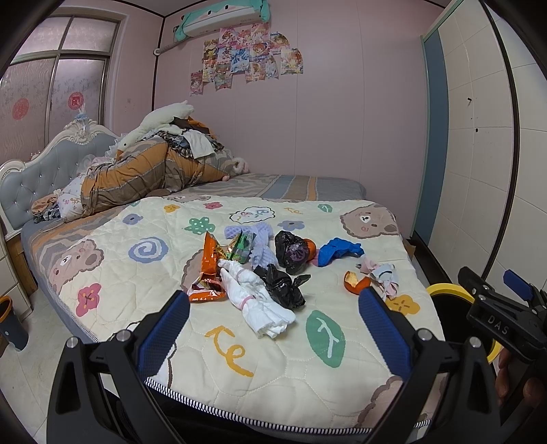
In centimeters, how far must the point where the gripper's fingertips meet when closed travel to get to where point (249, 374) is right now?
15.1

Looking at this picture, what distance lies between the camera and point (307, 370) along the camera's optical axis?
0.681ft

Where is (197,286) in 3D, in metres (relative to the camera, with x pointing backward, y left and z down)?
(-0.327, 0.128, 0.091)

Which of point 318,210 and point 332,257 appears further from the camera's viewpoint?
point 318,210

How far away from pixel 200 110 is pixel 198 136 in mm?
757

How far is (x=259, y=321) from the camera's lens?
247mm

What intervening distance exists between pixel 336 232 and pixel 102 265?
2.026 ft

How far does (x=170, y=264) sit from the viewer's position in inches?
16.79

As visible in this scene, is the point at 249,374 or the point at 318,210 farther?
the point at 318,210

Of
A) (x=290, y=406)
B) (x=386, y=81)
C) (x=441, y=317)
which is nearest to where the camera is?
(x=290, y=406)

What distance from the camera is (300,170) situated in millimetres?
1852

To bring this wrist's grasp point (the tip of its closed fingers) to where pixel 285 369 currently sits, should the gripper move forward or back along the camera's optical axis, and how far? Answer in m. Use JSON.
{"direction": "forward", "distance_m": 0.080}

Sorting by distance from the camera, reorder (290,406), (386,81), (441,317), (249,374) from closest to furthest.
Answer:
(290,406), (249,374), (441,317), (386,81)

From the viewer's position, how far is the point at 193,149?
1.331 m

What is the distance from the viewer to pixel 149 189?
45.85 inches

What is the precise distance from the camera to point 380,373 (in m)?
0.190

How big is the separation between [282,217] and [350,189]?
86.9cm

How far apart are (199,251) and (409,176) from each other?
6.066 feet

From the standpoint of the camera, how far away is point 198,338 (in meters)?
0.241

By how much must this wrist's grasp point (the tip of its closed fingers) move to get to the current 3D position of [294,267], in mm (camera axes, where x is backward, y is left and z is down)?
(-277, -40, 35)

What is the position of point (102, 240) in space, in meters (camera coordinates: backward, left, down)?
(-0.451, 0.488, 0.025)

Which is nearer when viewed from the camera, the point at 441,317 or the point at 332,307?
the point at 332,307

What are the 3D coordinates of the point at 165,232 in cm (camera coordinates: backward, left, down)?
(-55.4, 31.4, 0.1)

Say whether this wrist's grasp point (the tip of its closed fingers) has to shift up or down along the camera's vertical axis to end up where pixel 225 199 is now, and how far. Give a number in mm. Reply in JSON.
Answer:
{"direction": "up", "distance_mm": 178}

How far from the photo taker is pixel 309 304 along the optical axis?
327mm

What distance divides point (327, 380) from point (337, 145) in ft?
5.939

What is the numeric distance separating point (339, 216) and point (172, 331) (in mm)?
644
